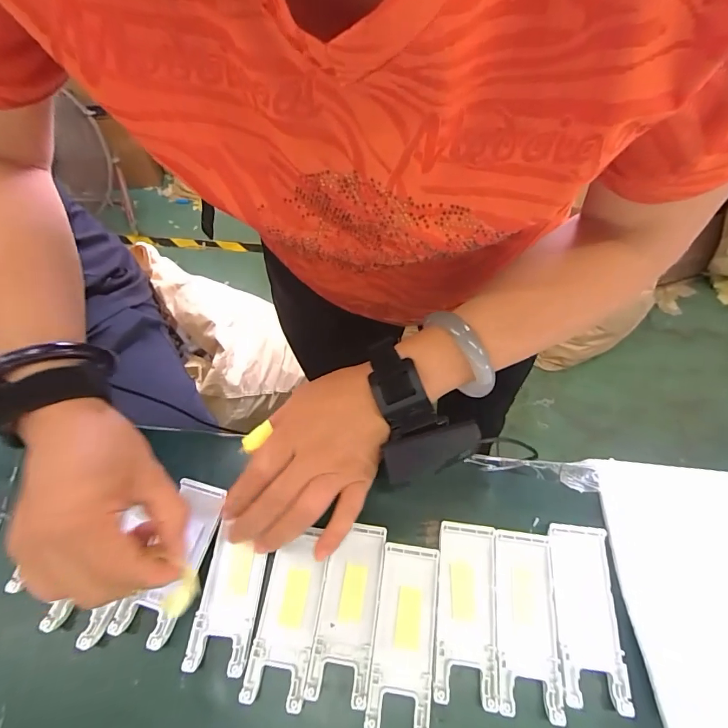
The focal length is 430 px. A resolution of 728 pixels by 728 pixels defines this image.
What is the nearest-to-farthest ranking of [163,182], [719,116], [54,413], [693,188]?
1. [719,116]
2. [693,188]
3. [54,413]
4. [163,182]

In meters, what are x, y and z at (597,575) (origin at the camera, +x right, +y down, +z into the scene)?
(0.164, 0.149, 0.301)

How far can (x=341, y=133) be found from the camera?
20.1 centimetres

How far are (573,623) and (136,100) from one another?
0.397m

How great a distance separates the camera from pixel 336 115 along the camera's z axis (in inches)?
7.69

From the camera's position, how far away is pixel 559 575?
29.9 cm

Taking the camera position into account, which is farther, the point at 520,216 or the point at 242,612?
the point at 242,612

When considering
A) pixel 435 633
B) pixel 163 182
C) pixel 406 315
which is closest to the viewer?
pixel 435 633

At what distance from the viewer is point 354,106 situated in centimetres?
19.1

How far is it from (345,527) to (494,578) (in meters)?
0.114

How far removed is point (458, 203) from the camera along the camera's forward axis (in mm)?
221

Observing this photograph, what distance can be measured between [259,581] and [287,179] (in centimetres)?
26.9

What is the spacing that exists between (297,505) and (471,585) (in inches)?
5.35

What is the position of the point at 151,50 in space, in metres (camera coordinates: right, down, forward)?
(-0.099, -0.146, 0.199)

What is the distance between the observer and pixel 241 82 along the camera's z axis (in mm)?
204

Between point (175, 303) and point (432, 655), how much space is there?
0.688m

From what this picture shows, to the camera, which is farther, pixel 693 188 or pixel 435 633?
pixel 435 633

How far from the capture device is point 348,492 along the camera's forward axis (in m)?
0.291

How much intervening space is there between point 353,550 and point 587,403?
1.046m

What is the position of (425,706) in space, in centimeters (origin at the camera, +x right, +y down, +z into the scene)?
(3.8, 21.2, 26.5)

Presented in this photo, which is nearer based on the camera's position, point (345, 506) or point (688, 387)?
point (345, 506)

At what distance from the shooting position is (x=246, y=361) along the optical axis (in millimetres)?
805

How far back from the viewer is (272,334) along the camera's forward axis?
0.881 metres
